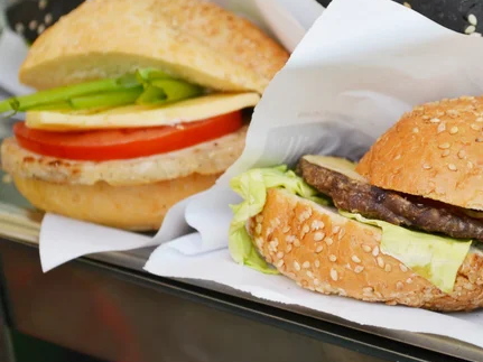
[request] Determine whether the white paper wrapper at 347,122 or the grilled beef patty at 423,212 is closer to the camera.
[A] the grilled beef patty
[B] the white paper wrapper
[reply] A
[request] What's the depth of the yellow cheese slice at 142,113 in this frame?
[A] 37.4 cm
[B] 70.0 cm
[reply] A
